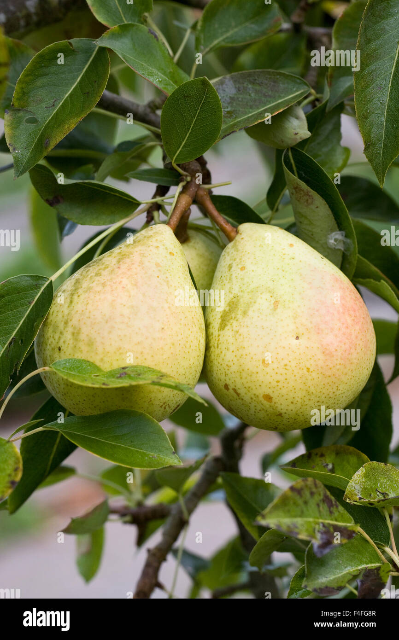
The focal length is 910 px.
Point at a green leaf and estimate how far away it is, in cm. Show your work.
Pixel: (118, 375)
Edge pixels: (51, 367), (203, 400)
Span in the image = √((203 - 51)² + (400 - 367)²) = 156 px
True span ≈ 6.1 cm
Depth = focal length · true span / span in the image = 910 · 6.1 / 156 = 35.6 cm
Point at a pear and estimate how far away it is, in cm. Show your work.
Pixel: (285, 332)
Edge pixels: (264, 224), (304, 428)
Span in the image = √((304 - 264)² + (428 - 224)²) = 208 px
True span ≈ 9.1 cm
Depth = focal length · true span / span in the image = 910 · 9.1 / 208 = 39.8 cm
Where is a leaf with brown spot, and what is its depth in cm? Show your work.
Pixel: (310, 516)
Edge pixels: (272, 502), (354, 533)
Span in the image = √((354 - 272)² + (533 - 502)²) = 88 px
True span ≈ 3.4 cm
Depth = focal length · true span / span in the image = 910 · 3.4 / 88 = 35.2 cm
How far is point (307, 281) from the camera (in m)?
0.40
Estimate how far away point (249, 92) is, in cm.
43.2
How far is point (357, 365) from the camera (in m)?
0.40
